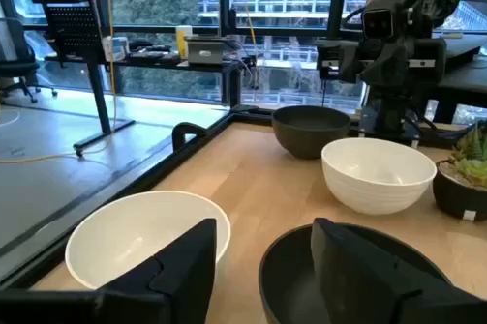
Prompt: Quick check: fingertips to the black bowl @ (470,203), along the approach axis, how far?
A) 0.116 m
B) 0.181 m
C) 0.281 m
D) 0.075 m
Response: C

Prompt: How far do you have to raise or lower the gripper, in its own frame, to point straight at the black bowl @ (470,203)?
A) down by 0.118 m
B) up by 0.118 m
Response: A

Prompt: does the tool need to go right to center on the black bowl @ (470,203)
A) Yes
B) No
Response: A

